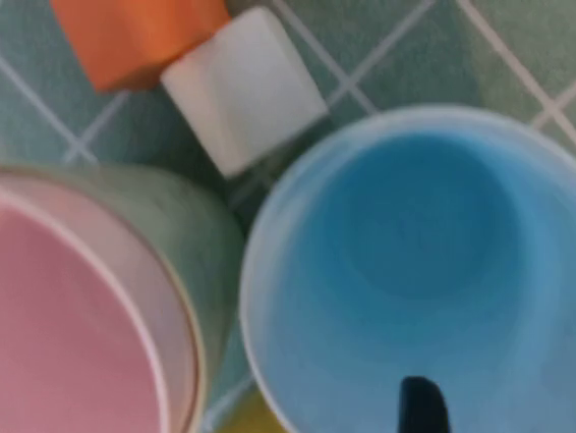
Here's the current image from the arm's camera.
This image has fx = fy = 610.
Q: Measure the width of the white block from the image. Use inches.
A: Approx. 1.4 in.
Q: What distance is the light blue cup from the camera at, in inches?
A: Approx. 7.8 in.
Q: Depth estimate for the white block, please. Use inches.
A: Approx. 6.6 in.
